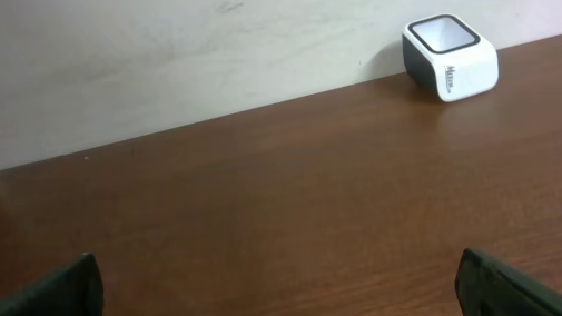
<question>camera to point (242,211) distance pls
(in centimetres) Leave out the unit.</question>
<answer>40</answer>
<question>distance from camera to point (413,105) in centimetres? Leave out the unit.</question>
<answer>51</answer>
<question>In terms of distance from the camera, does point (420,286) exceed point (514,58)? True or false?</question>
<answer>False</answer>
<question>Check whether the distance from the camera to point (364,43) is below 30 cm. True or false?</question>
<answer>False</answer>
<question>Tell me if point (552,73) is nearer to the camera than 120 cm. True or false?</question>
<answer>True</answer>
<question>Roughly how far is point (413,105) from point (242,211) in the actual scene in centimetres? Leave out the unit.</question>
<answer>29</answer>
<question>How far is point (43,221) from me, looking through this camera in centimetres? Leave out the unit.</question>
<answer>47</answer>
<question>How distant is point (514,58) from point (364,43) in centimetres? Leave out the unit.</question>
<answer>24</answer>
